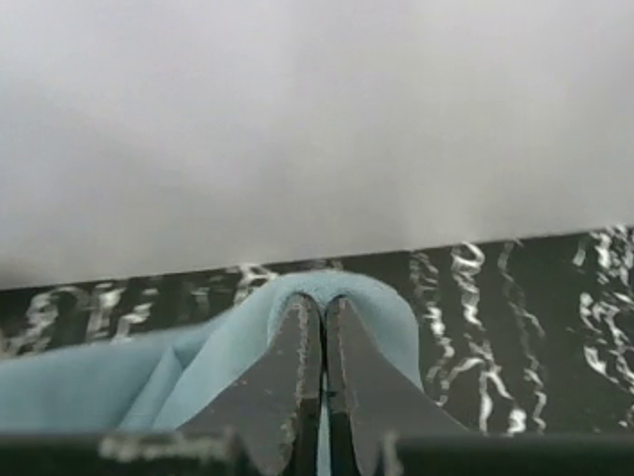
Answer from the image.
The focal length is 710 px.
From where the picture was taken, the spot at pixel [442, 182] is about 62.2 cm away.
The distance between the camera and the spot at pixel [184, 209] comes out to 65.8 cm.
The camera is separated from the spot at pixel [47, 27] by 48.3 cm.
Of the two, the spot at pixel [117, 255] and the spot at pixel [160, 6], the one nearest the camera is the spot at pixel [160, 6].
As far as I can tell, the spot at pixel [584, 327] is 62.8 cm from the camera.
